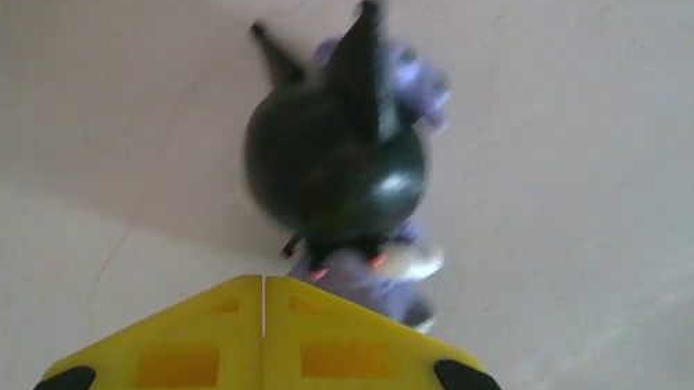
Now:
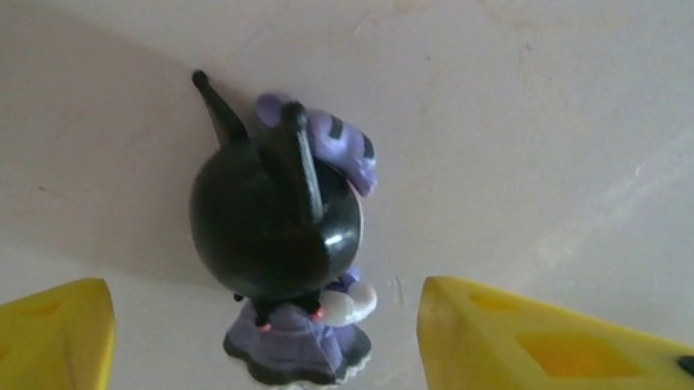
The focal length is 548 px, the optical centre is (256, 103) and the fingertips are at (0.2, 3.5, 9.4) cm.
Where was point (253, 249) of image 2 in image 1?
[312, 176]
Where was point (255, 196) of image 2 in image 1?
[314, 123]
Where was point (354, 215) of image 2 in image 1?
[420, 156]
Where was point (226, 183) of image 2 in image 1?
[284, 116]
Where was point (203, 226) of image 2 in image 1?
[256, 163]
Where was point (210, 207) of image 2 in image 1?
[265, 141]
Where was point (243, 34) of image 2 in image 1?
out of view
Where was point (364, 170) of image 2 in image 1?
[436, 102]
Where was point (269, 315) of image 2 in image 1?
[325, 260]
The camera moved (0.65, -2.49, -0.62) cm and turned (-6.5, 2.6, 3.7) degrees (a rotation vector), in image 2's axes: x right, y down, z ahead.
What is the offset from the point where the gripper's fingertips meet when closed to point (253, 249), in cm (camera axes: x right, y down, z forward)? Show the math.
Same point in image 1: (312, 176)
Lens distortion: small
With the camera's turn undone = (312, 176) rotated by (6.5, -2.6, -3.7) degrees = (289, 110)
Shift in y = 110 - 249 = -139 px
Pixels from centre = 110 - 103 = 7 px
Depth = (focal length · move down - pixels from centre · move ahead) / shift = (548 · (-2.49) - 7 · (-0.62)) / (-139) = (-1364.52 - (-4.34)) / (-139) = -1360.18 / (-139) = 9.8 cm
Right of the camera = (x - centre x) · depth / focal length = (253 - 256) · 9.8 / 548 = -0.1 cm
Down from the camera = (y - centre y) · depth / focal length = (249 - 103) · 9.8 / 548 = 2.6 cm
Offset = (right, down, depth) - fingertips = (-0.1, 2.6, 9.8) - (0.2, 3.5, 9.4) = (-0.3, -0.9, 0.4) cm
Between the fingers? maybe
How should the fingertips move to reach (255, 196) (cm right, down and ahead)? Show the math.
Same point in image 1: (314, 123)
Lens distortion: small
With the camera's turn undone = (314, 123) rotated by (6.5, -2.6, -3.7) degrees = (288, 58)
Shift in y = 58 - 196 = -138 px
Pixels from centre = 58 - 103 = -45 px
Depth = (focal length · move down - pixels from centre · move ahead) / shift = (548 · (-2.49) - (-45) · (-0.62)) / (-138) = (-1364.52 - 27.9) / (-138) = -1392.42 / (-138) = 10.1 cm
Right of the camera = (x - centre x) · depth / focal length = (255 - 256) · 10.1 / 548 = 0.0 cm
Down from the camera = (y - centre y) · depth / focal length = (196 - 103) · 10.1 / 548 = 1.7 cm
Offset = (right, down, depth) - fingertips = (0.0, 1.7, 10.1) - (0.2, 3.5, 9.4) = (-0.2, -1.8, 0.7) cm
Between the fingers? maybe
